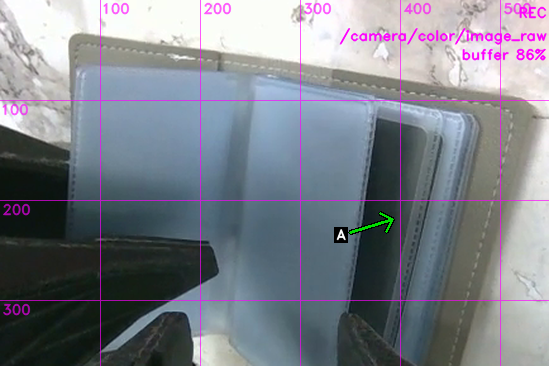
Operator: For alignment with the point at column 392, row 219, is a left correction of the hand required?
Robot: no
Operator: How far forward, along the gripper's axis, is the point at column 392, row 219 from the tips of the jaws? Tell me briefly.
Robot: The point at column 392, row 219 is 3.0 cm ahead.
